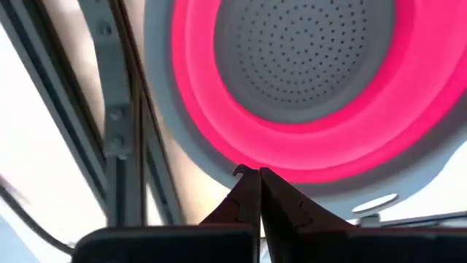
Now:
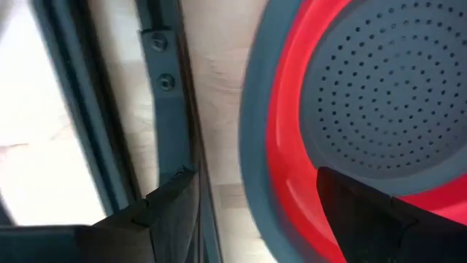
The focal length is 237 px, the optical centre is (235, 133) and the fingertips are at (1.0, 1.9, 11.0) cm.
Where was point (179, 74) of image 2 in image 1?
[113, 21]
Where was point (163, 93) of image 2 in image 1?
[101, 38]
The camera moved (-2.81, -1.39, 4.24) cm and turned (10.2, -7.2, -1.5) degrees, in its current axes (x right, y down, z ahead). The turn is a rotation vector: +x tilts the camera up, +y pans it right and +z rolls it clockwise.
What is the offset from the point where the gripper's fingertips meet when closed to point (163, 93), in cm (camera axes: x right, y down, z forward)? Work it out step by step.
Same point in image 1: (101, 38)
Lens distortion: small, but there's too little parallax to triangulate reliably
Estimated depth ≈ 13.3 cm
Right of the camera = (x - centre x) × depth / focal length = (163 - 235) × 13.3 / 237 = -4.0 cm
Down from the camera = (y - centre y) × depth / focal length = (93 - 133) × 13.3 / 237 = -2.2 cm
From the fingertips = (right, down, depth) - fingertips = (-4.0, -2.2, 13.3) - (1.0, 1.9, 11.0) = (-5.0, -4.1, 2.3) cm
If I closed now, would that point be between the fingertips? no
